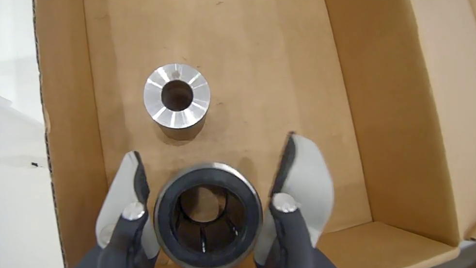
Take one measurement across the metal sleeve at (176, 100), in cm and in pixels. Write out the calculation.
Actual size ≈ 3.7 cm
Opposite edges: (144, 89), (207, 111)
Size in the image = √((207 − 144)² + (111 − 89)²) = 67 px
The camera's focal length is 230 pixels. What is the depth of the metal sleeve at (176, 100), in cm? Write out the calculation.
Distance from the camera = focal length × actual size / size in the image = 230 × 3.7 / 67 = 12.7 cm
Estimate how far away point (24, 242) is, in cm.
16.7
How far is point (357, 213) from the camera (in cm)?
18.1
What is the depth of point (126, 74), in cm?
17.7
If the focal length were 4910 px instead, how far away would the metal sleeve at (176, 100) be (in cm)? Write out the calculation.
Distance from the camera = focal length × actual size / size in the image = 4910 × 3.7 / 67 = 271.1 cm
